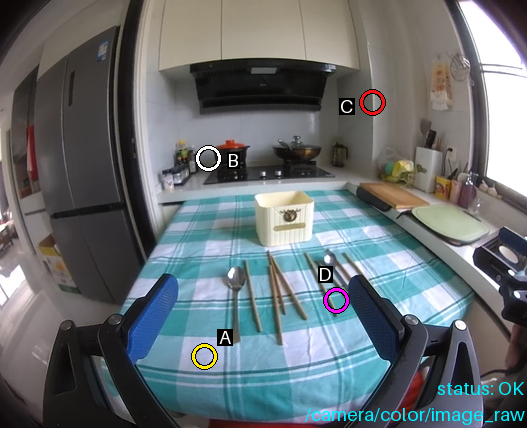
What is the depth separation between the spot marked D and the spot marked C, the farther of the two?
~57.0 cm
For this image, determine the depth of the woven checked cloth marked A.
~27.5 cm
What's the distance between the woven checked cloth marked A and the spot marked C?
~138.9 cm
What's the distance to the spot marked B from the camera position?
~147.9 cm
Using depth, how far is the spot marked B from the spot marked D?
~138.2 cm
